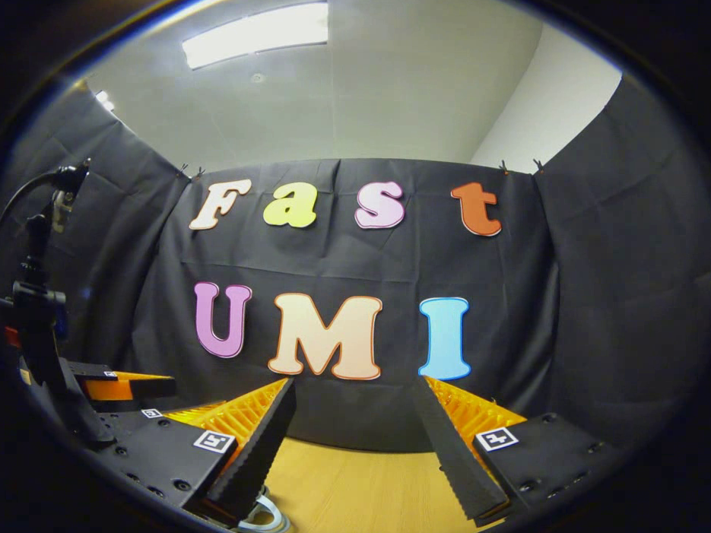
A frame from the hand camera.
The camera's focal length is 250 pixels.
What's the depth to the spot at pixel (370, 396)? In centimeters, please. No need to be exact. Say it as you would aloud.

sixty-five centimetres

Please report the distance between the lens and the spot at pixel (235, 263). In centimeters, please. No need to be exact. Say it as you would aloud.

eighty-seven centimetres

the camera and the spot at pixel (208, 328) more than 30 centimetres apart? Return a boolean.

true

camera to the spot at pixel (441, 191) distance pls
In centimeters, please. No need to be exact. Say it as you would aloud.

ninety-five centimetres

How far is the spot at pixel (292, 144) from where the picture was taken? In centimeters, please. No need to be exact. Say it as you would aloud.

two hundred forty-three centimetres

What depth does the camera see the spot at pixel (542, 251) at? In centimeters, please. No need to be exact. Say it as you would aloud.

seventy-eight centimetres

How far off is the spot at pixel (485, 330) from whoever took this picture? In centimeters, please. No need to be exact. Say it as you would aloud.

sixty-nine centimetres

